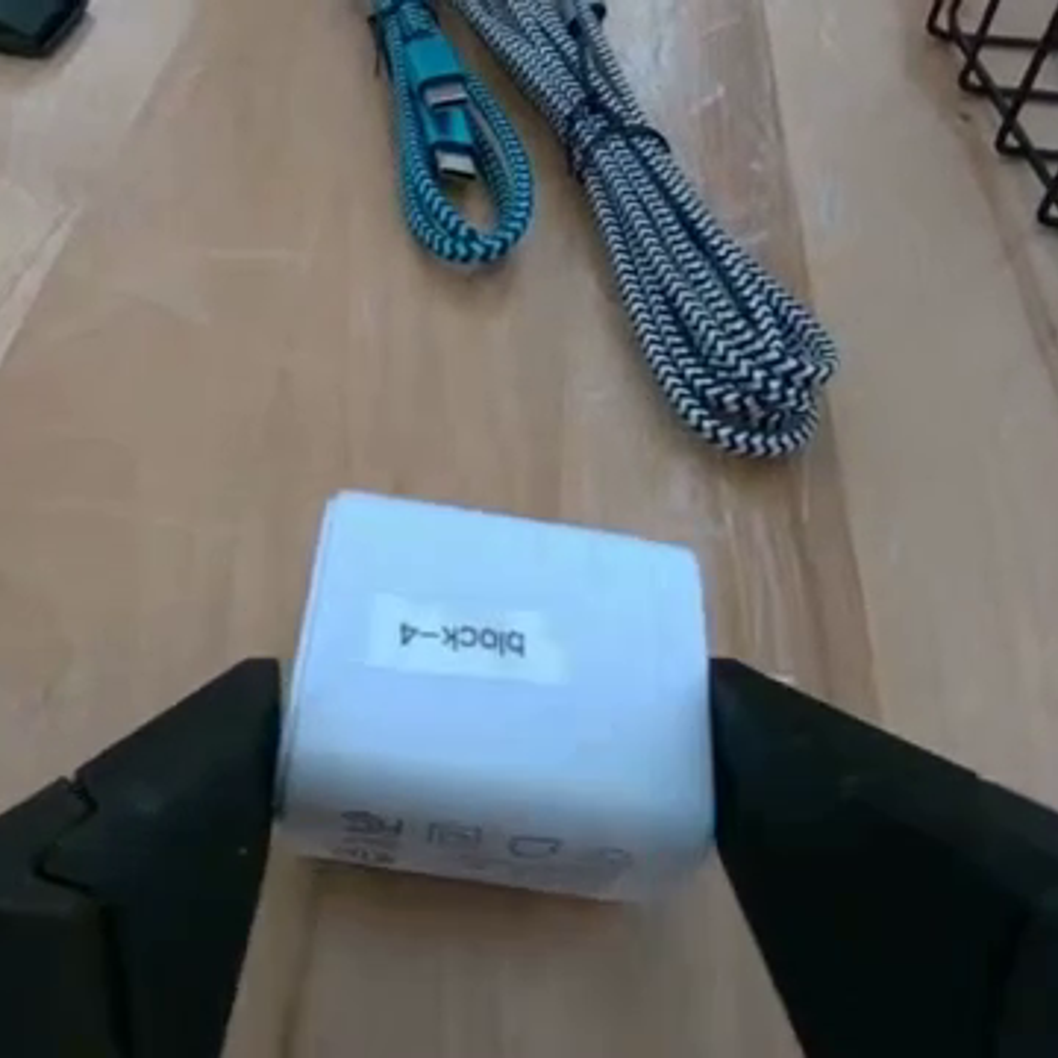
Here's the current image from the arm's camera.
The distance from the camera to the white block comes out to ninety-eight millimetres.
